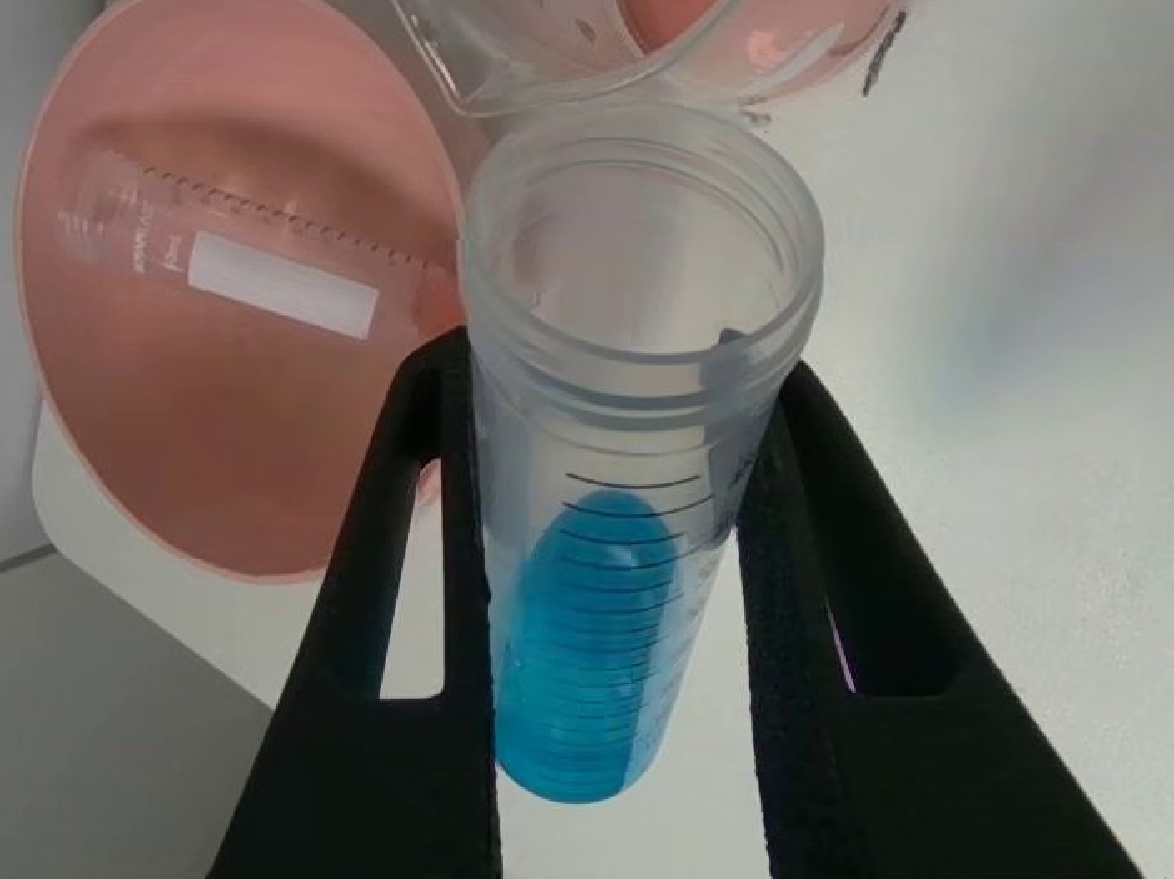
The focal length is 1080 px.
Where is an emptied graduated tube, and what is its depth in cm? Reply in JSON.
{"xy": [240, 260], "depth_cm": 28.1}
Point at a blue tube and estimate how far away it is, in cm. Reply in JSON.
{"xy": [626, 478], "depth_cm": 10.5}
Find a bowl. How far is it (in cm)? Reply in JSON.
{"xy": [177, 478], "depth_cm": 30.5}
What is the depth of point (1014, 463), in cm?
25.7
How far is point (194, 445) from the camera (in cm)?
31.4
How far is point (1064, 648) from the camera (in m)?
0.260
